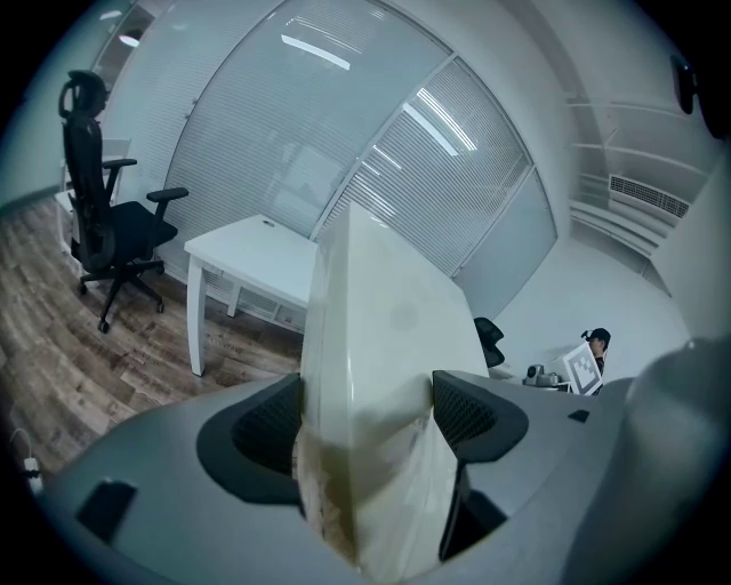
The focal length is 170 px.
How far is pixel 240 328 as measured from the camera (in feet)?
3.331

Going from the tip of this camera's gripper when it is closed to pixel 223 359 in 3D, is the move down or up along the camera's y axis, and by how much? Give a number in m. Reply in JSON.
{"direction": "down", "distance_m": 0.339}

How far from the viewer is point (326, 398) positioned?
6.8 centimetres

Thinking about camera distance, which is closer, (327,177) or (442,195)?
(327,177)

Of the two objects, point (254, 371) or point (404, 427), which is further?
point (254, 371)

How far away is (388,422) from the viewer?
67mm

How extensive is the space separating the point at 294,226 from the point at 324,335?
1.055 metres

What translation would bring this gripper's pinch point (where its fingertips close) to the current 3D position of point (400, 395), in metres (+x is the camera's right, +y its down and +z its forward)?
(0.008, -0.001, -0.032)

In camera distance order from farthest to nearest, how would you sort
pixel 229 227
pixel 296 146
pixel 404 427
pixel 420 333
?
pixel 296 146, pixel 229 227, pixel 420 333, pixel 404 427

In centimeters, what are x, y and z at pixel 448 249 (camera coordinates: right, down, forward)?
(62.1, -32.2, 123.4)

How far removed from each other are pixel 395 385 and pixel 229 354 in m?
1.172

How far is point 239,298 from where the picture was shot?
3.308 ft

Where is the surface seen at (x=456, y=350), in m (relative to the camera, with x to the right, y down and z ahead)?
(0.071, 0.047, 0.125)

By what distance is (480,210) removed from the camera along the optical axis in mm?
1113

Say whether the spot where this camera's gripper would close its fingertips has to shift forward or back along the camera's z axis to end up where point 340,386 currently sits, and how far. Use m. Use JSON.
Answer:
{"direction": "back", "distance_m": 0.044}

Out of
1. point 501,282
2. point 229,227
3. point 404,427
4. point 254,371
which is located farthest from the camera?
point 501,282

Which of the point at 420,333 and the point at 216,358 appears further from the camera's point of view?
the point at 216,358

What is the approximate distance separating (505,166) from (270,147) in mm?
1633

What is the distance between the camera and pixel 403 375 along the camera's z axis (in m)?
0.085

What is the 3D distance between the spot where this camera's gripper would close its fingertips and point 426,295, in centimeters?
6.4

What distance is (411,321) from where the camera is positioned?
0.104m

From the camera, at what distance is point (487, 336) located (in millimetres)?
1159

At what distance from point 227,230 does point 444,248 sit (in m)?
1.315

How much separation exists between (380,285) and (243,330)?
1290mm

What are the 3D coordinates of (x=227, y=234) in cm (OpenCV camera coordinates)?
(-48.8, -19.8, 48.9)

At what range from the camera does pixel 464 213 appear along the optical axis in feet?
3.624

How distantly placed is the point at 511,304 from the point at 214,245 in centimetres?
255.3
